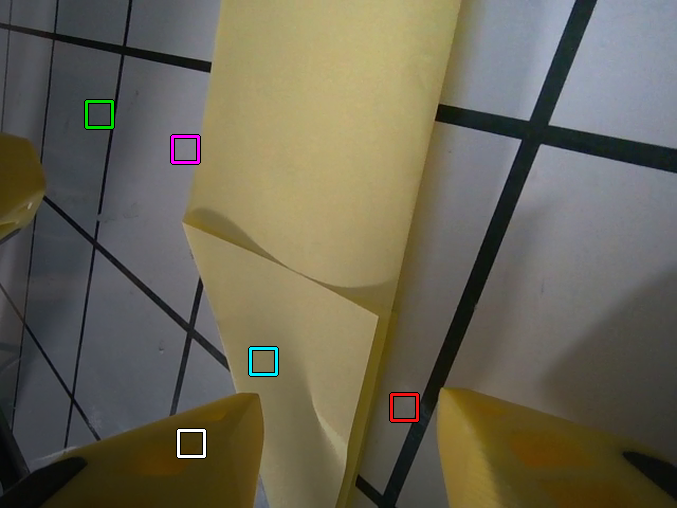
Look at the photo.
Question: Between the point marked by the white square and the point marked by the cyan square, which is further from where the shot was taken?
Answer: The point marked by the cyan square

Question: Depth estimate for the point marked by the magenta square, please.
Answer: 0.169 m

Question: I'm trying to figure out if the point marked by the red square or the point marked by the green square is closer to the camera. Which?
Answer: The point marked by the red square

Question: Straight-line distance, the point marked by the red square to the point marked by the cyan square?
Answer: 0.052 m

